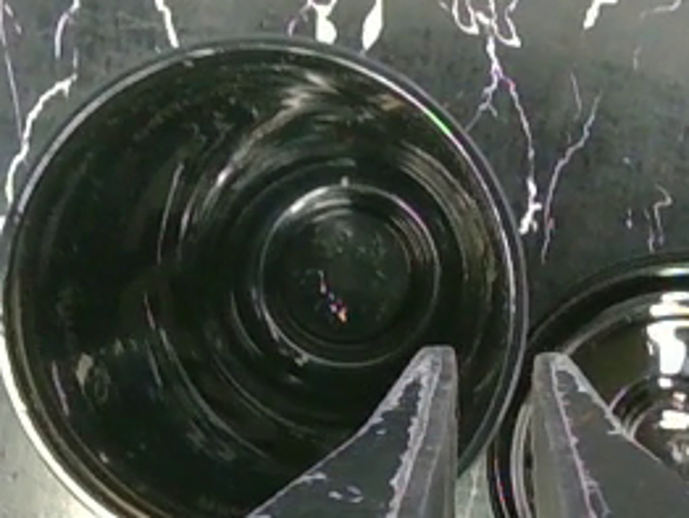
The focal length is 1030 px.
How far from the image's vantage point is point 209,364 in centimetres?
22.7

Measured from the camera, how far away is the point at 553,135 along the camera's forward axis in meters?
0.309

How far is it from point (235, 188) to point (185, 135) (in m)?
0.038

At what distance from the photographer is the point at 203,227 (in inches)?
8.98

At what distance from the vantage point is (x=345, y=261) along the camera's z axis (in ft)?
0.909

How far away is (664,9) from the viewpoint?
302mm

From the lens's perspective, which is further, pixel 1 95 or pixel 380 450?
pixel 1 95

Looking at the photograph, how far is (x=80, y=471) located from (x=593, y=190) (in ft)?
0.603

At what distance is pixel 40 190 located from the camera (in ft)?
0.548

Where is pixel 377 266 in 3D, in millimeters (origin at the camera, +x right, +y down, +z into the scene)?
(9, 2, 278)

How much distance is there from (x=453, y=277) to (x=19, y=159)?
14.9 cm

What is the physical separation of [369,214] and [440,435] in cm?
16.6

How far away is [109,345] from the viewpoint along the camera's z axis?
0.198 metres

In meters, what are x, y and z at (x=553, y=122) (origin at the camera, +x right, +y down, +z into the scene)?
(0.064, -0.042, 0.309)

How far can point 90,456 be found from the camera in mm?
181

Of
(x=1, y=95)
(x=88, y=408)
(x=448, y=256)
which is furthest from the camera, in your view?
(x=1, y=95)

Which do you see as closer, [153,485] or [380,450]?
[380,450]

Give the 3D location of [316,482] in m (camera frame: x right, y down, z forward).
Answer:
(-0.002, 0.021, 0.098)

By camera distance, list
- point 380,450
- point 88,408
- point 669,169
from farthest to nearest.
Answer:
point 669,169, point 88,408, point 380,450

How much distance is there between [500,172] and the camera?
31.2cm

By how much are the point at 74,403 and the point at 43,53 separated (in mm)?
182

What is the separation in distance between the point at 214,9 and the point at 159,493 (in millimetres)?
182

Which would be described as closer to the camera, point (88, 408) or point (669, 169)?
point (88, 408)
